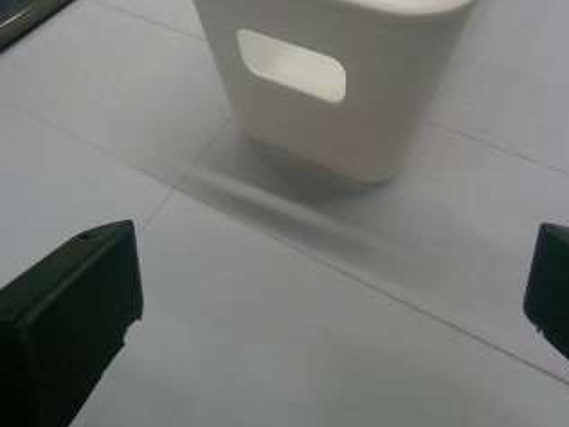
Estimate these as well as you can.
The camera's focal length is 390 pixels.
From where this photo was taken, how far away is the spot at pixel 63,363?
64 millimetres
I'd like the distance from the camera to the spot at pixel 92,134.
211 millimetres
With the spot at pixel 301,24 as zero, what's the depth of the spot at pixel 188,60?
118 millimetres
Guess how far the spot at pixel 528,260 is from the lens.
164 millimetres
What depth would a depth sensor at the camera report for the spot at pixel 386,276?
165 millimetres
